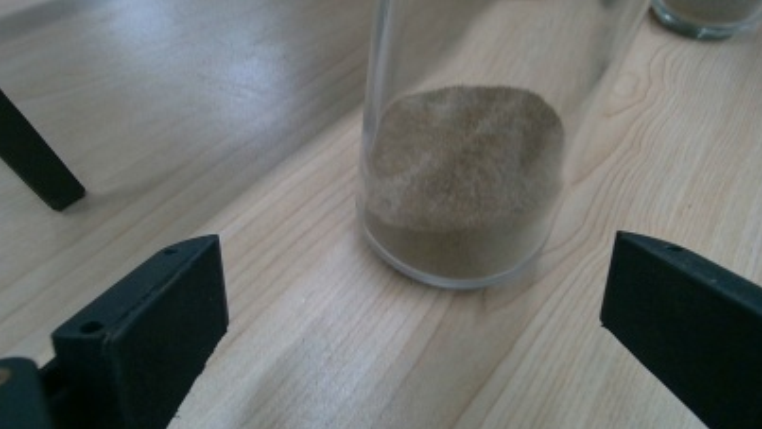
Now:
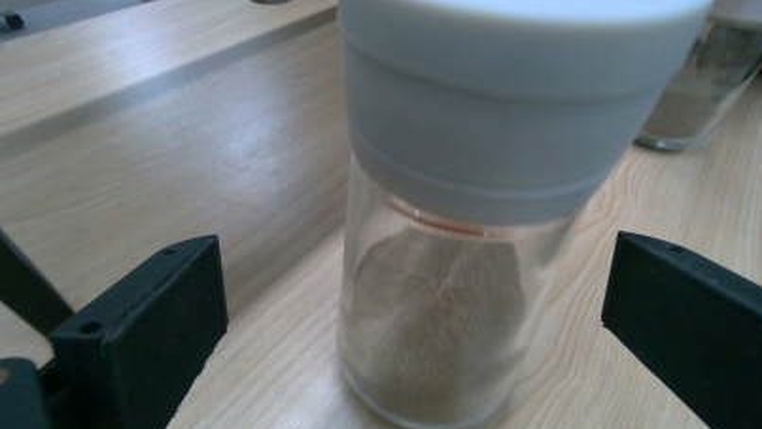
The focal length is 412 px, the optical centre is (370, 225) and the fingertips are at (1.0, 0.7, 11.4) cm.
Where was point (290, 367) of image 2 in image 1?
[306, 235]
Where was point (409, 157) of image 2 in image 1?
out of view
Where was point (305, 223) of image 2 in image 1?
[318, 104]
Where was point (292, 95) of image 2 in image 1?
out of view
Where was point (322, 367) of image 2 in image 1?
[341, 235]
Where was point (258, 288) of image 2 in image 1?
[269, 163]
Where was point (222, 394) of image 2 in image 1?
[235, 259]
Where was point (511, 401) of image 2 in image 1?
[539, 268]
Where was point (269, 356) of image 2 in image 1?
[284, 225]
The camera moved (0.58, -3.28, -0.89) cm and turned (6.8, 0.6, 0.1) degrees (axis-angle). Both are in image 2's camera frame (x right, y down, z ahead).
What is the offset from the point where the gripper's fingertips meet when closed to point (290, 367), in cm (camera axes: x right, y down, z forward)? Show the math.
Match in image 1: (306, 235)
Lens distortion: small
With the camera's turn undone = (306, 235) rotated by (-6.8, -0.6, -0.1) degrees = (301, 284)
Disparity in y = 284 - 367 = -83 px
Pixels from centre = 284 - 225 = 59 px
Depth = (focal length · move down - pixels from centre · move ahead) / disparity = (412 · (-3.28) - 59 · (-0.89)) / (-83) = (-1351.36 - (-52.51)) / (-83) = -1298.85 / (-83) = 15.6 cm
Right of the camera = (x - centre x) · depth / focal length = (290 - 370) · 15.6 / 412 = -3.0 cm
Down from the camera = (y - centre y) · depth / focal length = (367 - 225) · 15.6 / 412 = 5.4 cm
From the fingertips = (right, down, depth) - fingertips = (-3.0, 5.4, 15.6) - (1.0, 0.7, 11.4) = (-4.0, 4.7, 4.2) cm
Is that point where the fingertips would close? no
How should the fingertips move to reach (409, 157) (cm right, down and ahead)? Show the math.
Match in image 1: out of view, so can't triangulate
Depth by eye ≈ 7.9 cm
Right of the camera = (x - centre x) · depth / focal length = (409 - 370) · 7.9 / 412 = 0.7 cm
Down from the camera = (y - centre y) · depth / focal length = (157 - 225) · 7.9 / 412 = -1.3 cm
From the fingertips = (right, down, depth) - fingertips = (0.7, -1.3, 7.9) - (1.0, 0.7, 11.4) = (-0.3, -2.0, -3.5) cm
Is that point where the fingertips would close? no
